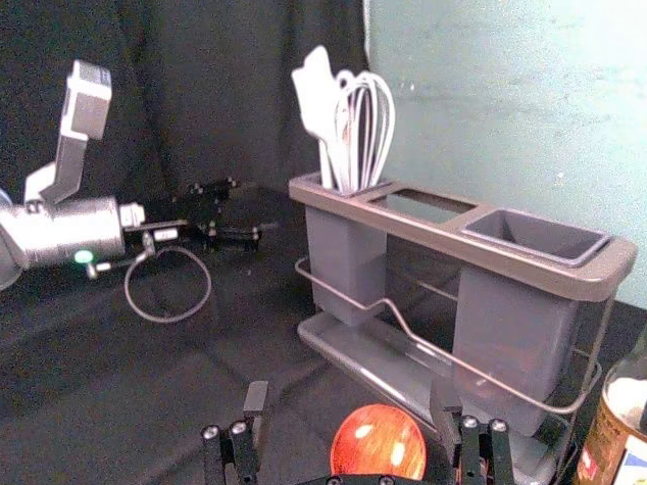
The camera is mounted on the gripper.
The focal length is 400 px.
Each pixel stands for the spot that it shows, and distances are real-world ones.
Estimate the distance that separates the point at (111,454) and the point at (37,226).
Answer: ~20.0 cm.
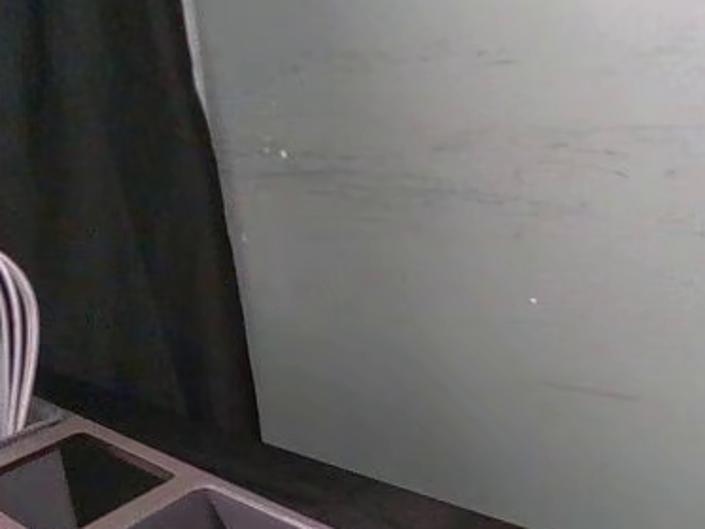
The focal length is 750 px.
Estimate the distance that separates the point at (293,316) and the point at (29,295).
Answer: ~67.7 cm.
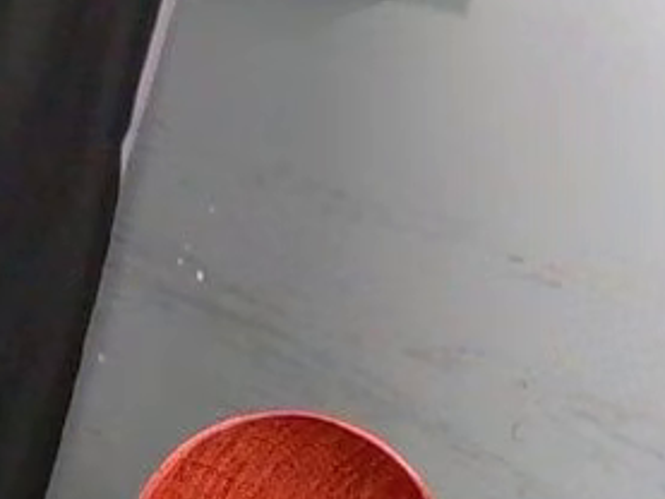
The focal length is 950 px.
Estimate the distance that separates the point at (44,68) and the point at (476,409).
Answer: ~46.1 cm.
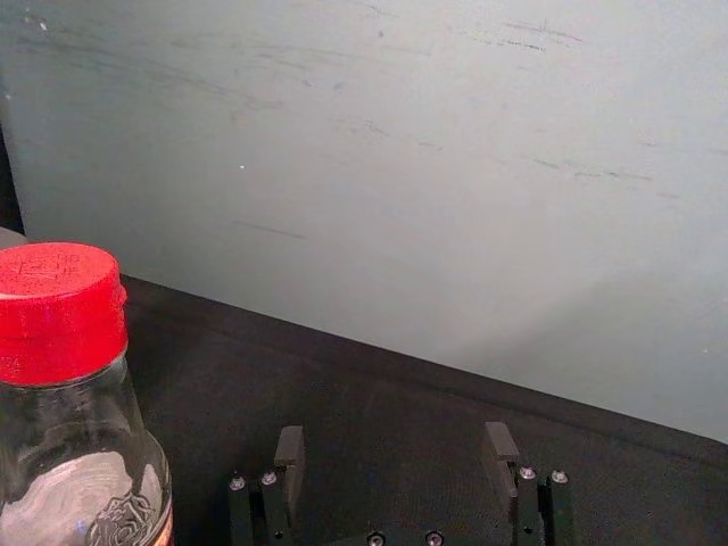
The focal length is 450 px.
Estimate the distance that separates the point at (527,168) and the point at (312,407).
Answer: ~43.2 cm.
